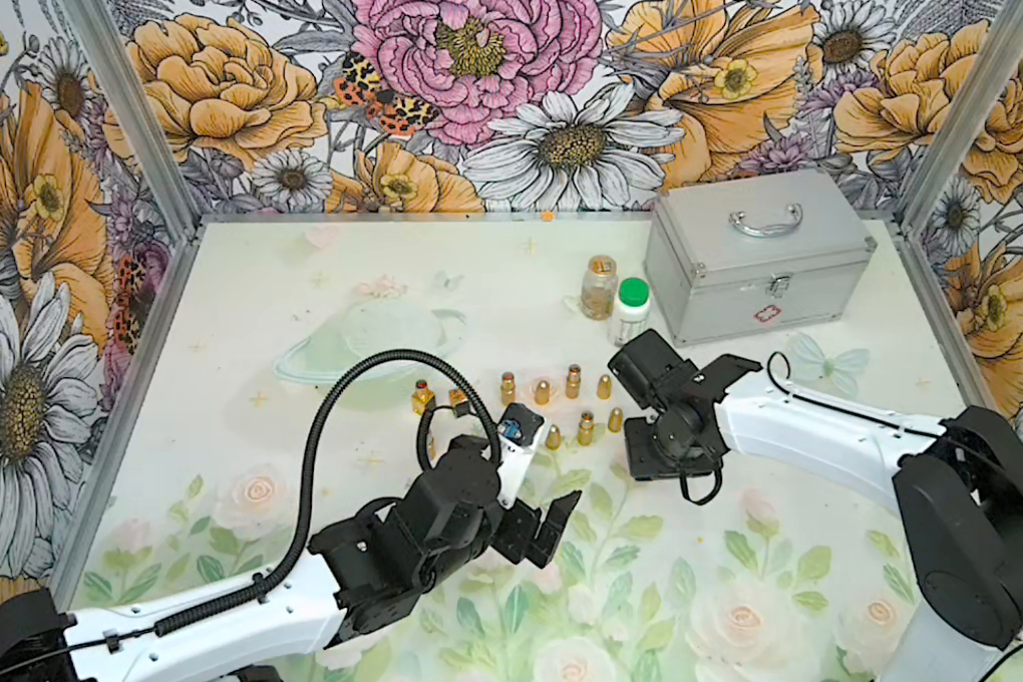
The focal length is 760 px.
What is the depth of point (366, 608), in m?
0.58
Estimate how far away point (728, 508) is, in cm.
93.3
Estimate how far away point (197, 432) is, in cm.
99.2
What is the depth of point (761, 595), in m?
0.86
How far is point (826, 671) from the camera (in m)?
0.82
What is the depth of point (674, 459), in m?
0.79
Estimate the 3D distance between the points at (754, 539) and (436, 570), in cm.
44.5
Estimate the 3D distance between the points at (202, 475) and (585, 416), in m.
0.48
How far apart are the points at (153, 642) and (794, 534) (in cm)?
70.7
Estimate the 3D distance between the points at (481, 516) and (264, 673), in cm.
26.7
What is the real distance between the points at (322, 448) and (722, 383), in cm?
35.0
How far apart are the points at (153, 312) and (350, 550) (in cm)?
74.9
